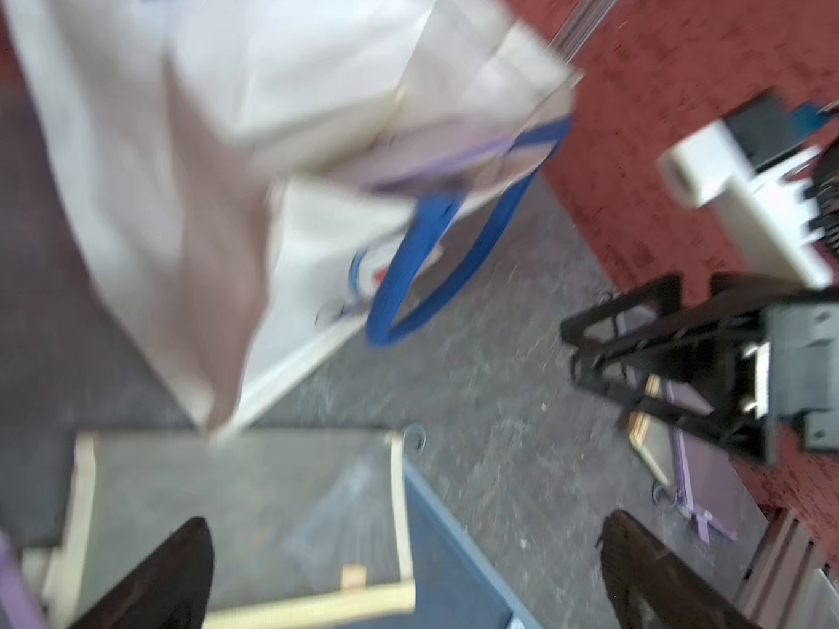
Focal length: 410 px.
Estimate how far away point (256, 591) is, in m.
0.28
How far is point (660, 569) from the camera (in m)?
0.07
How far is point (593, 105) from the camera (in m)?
0.69
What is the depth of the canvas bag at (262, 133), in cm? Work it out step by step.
Actual size ≈ 34.6 cm
Endpoints: (60, 196), (546, 46)
Apparent size = sqrt((546 - 60)^2 + (196 - 46)^2) = 509 px
Depth = focal length * actual size / apparent size = 410 * 34.6 / 509 = 27.9 cm
